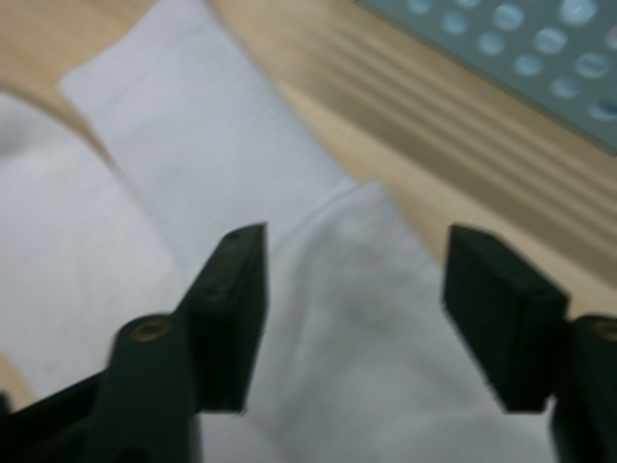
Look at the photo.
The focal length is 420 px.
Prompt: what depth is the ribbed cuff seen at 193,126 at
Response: 173 millimeters.

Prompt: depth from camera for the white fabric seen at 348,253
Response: 163 millimeters.

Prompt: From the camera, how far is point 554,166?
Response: 161 millimeters.

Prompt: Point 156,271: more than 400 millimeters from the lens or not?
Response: No.

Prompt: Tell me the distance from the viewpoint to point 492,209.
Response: 161 millimeters.

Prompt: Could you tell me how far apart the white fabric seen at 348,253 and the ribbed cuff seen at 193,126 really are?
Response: 82 millimeters.

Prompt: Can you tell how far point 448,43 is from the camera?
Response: 160 millimeters.

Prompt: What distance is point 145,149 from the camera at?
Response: 173 millimeters.

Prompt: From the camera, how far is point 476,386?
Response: 153 millimeters.

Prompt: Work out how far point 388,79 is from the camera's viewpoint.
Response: 170 millimeters.

